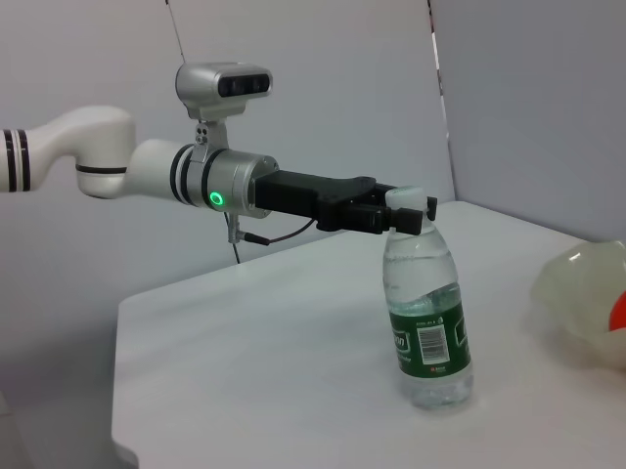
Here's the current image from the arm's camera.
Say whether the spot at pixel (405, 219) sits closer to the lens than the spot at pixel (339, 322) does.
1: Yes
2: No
1

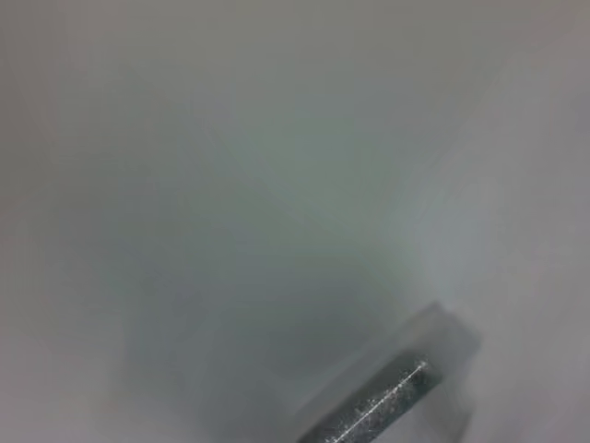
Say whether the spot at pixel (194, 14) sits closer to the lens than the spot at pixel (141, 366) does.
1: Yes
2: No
1

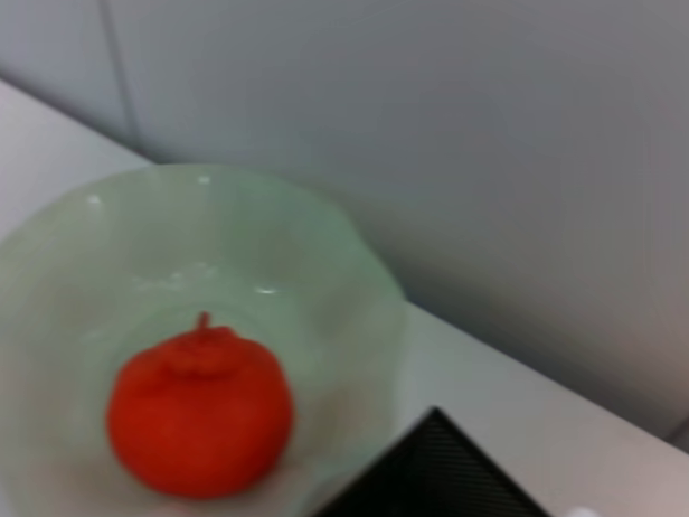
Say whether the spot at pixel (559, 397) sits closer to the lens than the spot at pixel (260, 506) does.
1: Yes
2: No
2

